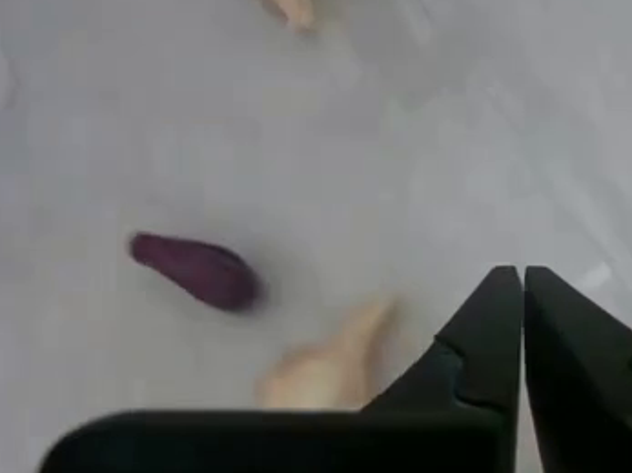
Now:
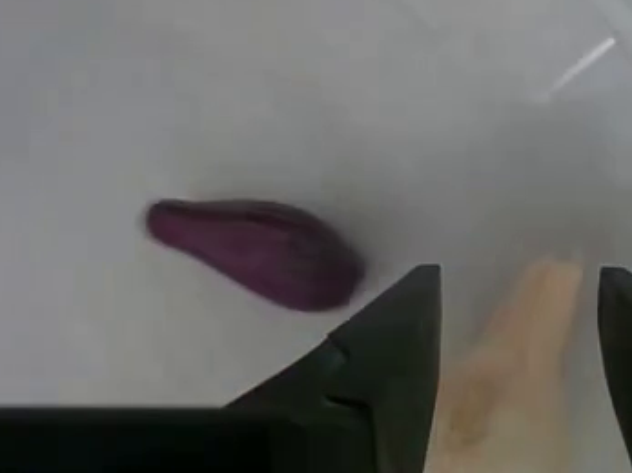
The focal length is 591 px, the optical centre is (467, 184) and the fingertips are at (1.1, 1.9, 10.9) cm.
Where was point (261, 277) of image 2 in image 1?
[194, 280]
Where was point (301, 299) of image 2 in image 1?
[219, 300]
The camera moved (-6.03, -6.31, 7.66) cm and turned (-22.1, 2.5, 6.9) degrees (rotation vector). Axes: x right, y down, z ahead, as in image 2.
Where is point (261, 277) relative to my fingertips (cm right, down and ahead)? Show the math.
In image 1: (194, 280)
Lens distortion: small
Corrected for the turn = (194, 280) rotated by (22.1, -2.5, -6.9) degrees = (161, 84)
Disparity in y = 84 - 277 = -193 px
Pixels from centre = 84 - 184 = -100 px
Depth = (focal length × move down - pixels from centre × move ahead) / disparity = (591 × (-6.31) - (-100) × 7.66) / (-193) = (-3729.21 - (-766)) / (-193) = -2963.21 / (-193) = 15.4 cm
Right of the camera = (x - centre x) × depth / focal length = (261 - 467) × 15.4 / 591 = -5.4 cm
Down from the camera = (y - centre y) × depth / focal length = (277 - 184) × 15.4 / 591 = 2.4 cm
From the fingertips = (right, down, depth) - fingertips = (-5.4, 2.4, 15.4) - (1.1, 1.9, 10.9) = (-6.5, 0.5, 4.5) cm
If I closed now, would that point be between the fingertips? no
